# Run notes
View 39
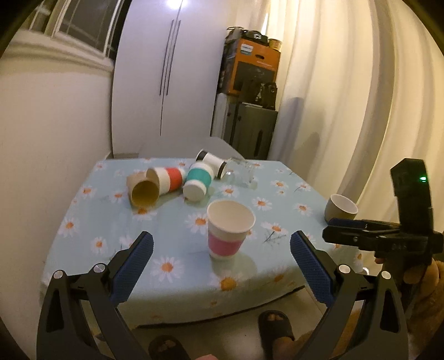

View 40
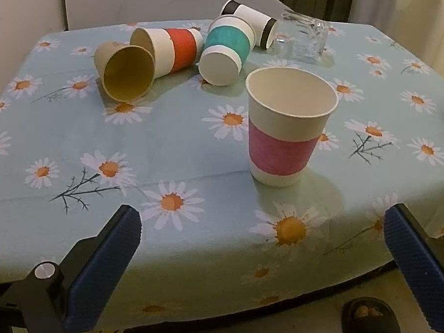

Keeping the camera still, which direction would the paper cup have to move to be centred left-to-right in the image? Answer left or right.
left

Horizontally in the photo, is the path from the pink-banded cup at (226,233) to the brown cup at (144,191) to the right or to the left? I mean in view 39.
left

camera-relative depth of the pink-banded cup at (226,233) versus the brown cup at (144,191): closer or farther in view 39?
closer

